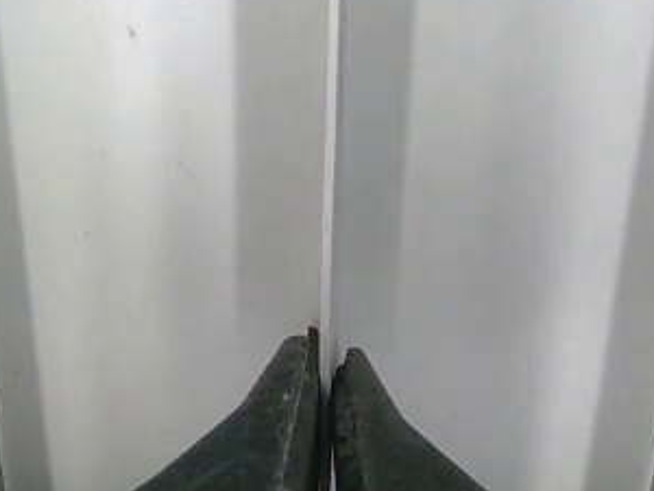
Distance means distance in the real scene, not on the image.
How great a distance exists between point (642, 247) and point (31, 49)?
10.9cm

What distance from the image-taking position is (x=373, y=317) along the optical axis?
158mm

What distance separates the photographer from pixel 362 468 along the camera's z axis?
9.0 cm

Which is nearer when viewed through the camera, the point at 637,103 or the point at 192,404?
the point at 637,103

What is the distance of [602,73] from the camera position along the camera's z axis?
0.452ft

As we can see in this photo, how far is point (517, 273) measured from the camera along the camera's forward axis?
0.502 ft

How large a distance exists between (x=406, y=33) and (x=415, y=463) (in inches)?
2.87

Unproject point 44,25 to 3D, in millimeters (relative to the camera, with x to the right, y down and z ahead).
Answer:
(-46, -36, 139)

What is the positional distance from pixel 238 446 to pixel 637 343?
0.293 feet

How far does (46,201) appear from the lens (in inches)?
6.01

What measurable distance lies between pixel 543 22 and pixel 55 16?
78 mm

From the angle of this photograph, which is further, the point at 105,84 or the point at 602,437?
the point at 602,437

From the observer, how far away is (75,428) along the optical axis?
0.175m

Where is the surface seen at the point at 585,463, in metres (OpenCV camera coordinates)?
(0.051, 0.043, 0.168)

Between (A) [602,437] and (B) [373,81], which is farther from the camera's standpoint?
(A) [602,437]

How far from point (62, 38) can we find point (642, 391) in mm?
121

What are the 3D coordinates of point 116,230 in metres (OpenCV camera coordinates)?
(-0.038, -0.003, 0.154)

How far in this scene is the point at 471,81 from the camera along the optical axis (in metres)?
0.140

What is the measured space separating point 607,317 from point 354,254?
0.047 metres

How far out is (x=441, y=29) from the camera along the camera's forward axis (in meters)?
0.136

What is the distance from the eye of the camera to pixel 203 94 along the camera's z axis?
143 millimetres
